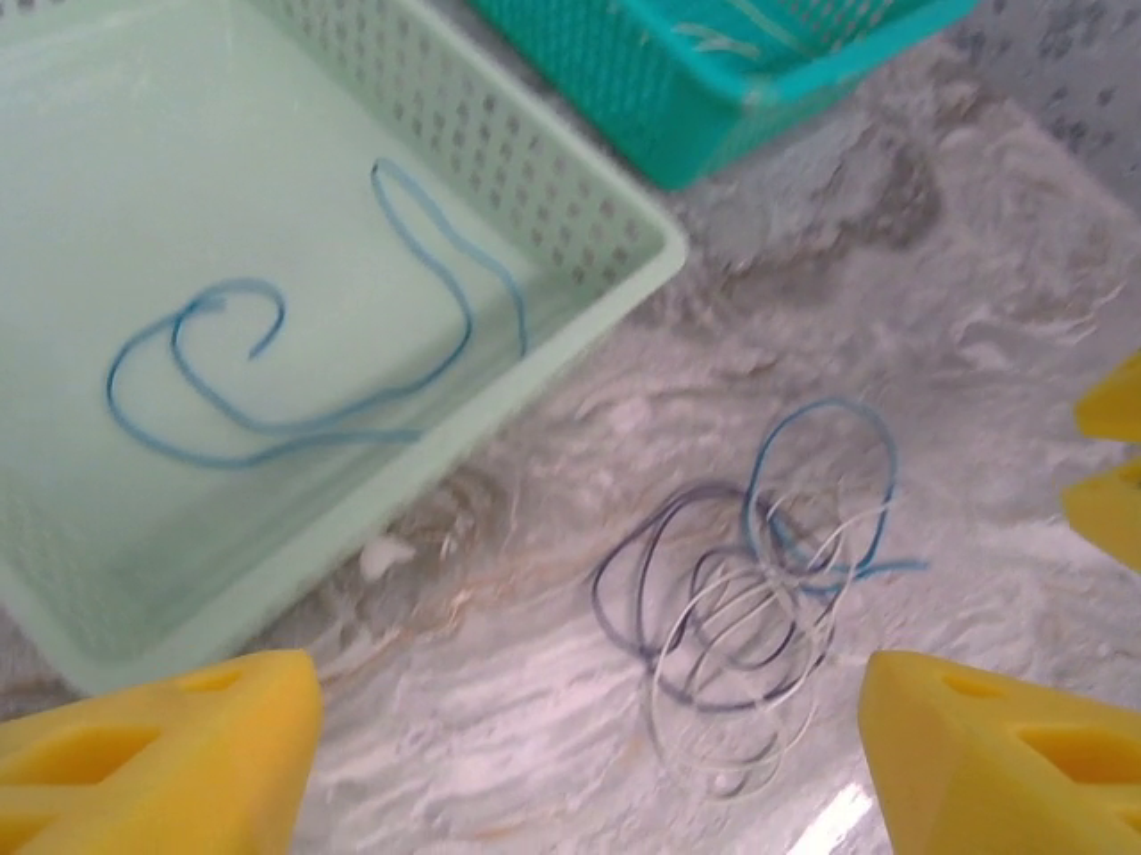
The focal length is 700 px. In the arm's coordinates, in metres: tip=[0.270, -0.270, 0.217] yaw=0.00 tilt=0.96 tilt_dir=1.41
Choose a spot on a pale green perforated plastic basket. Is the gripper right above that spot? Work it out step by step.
Pale green perforated plastic basket: pixel (191, 141)
Where the gripper would land: (469, 762)
Error right in the image ~ -0.163 m
Error up in the image ~ 0.277 m
Image right, in the arm's axes = (cos(yaw), sin(yaw)) = (cos(0.00), sin(0.00)) = (1.000, 0.000)
Image up, in the arm's axes = (-sin(yaw), cos(yaw)) = (0.000, 1.000)
Move = error right * image right + error up * image up = -0.163 * (1.000, 0.000) + 0.277 * (0.000, 1.000) = (-0.163, 0.277) m
Target = tip + move = (0.270, -0.270) + (-0.163, 0.277) = (0.107, 0.007) m
Length of the move = sqrt((-0.163)**2 + 0.277**2) = 0.321 m
Lined up (within 0.02 m)? 0.321 >= 0.02, so no
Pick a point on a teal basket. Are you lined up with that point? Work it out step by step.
Teal basket: pixel (687, 84)
Where the gripper would land: (469, 762)
Error right in the image ~ 0.070 m
Error up in the image ~ 0.281 m
Image right, in the arm's axes = (cos(yaw), sin(yaw)) = (cos(0.00), sin(0.00)) = (1.000, 0.000)
Image up, in the arm's axes = (-sin(yaw), cos(yaw)) = (0.000, 1.000)
Move = error right * image right + error up * image up = 0.070 * (1.000, 0.000) + 0.281 * (0.000, 1.000) = (0.070, 0.281) m
Target = tip + move = (0.270, -0.270) + (0.070, 0.281) = (0.340, 0.011) m
Length of the move = sqrt(0.070**2 + 0.281**2) = 0.290 m
Lined up (within 0.02 m)? 0.290 >= 0.02, so no
